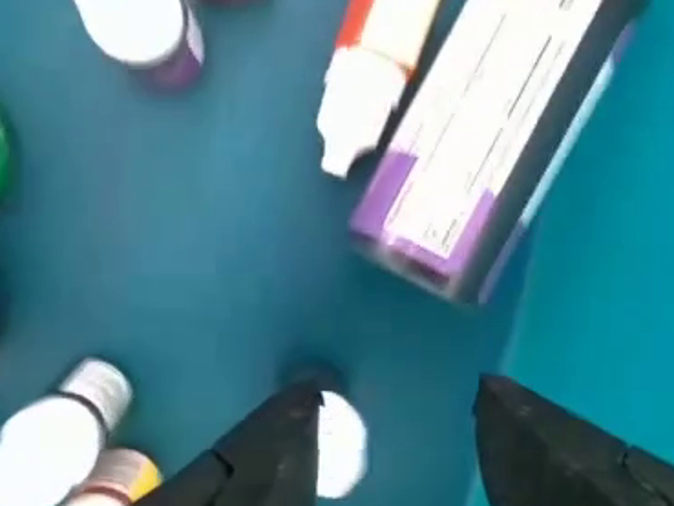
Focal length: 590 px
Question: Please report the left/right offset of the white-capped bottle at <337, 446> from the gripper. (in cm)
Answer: Left by 1.0 centimeters.

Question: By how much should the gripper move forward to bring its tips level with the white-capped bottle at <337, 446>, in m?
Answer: Approximately 0.009 meters.

